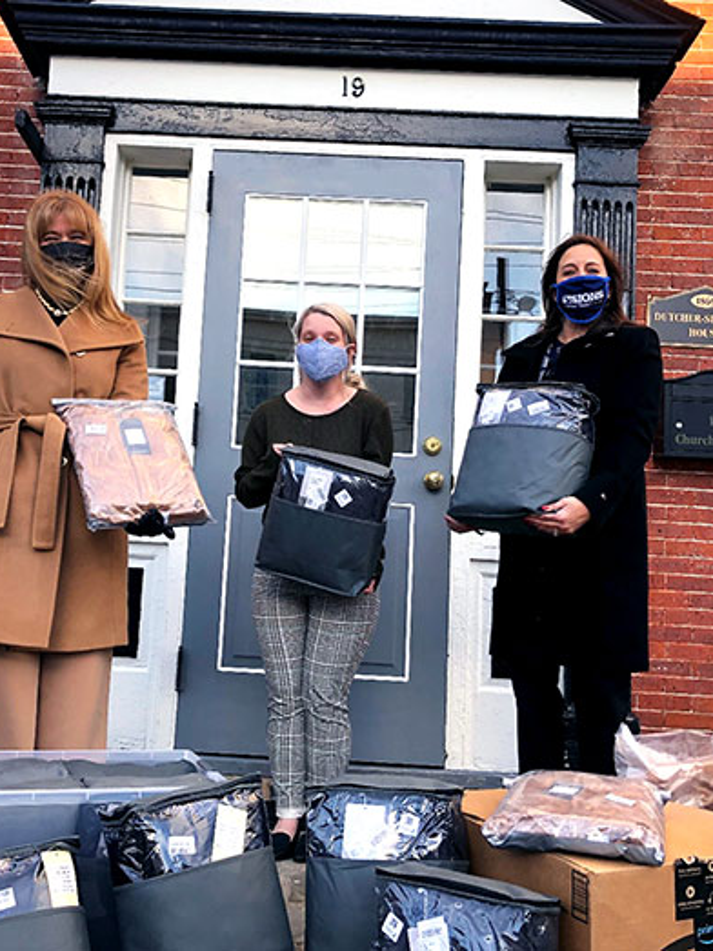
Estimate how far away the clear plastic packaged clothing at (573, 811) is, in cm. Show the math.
Opposite edges: (484, 821), (665, 841)
True span ~ 36.9 cm
Apparent span = sqrt((665 - 484)**2 + (841 - 821)**2) = 182 px
Focal length ~ 1030 px
Depth = focal length * true span / apparent span = 1030 * 36.9 / 182 = 208.8 cm
